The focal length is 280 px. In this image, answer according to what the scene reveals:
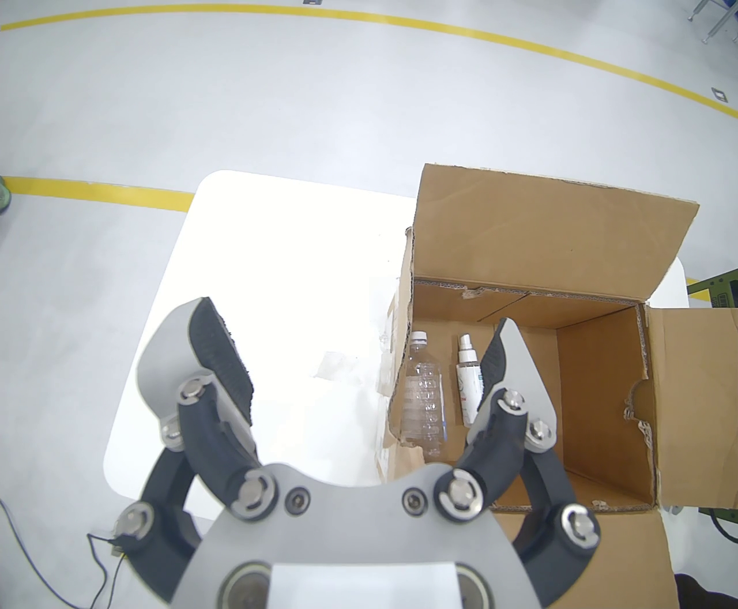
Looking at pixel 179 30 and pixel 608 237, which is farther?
pixel 179 30

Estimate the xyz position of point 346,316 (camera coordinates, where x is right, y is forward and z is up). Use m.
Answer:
(-0.023, 0.471, -0.017)

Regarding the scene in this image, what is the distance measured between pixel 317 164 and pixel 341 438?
1.218 metres

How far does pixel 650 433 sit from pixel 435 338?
11.27 inches

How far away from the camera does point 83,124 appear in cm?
130.1

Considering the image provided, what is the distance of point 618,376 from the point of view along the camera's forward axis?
1.115ft

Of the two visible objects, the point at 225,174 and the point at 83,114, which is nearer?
the point at 225,174

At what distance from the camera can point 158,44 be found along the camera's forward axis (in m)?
1.459

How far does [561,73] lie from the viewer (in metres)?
1.469

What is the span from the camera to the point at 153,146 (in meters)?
1.271

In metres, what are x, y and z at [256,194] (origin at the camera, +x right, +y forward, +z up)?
(-0.200, 0.527, 0.218)

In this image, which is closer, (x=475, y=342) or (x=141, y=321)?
(x=475, y=342)

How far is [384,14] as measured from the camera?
154.7 centimetres

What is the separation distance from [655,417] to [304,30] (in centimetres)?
220.5

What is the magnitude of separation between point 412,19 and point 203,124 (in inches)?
54.72

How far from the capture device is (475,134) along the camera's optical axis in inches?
52.33

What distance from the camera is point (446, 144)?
51.50 inches

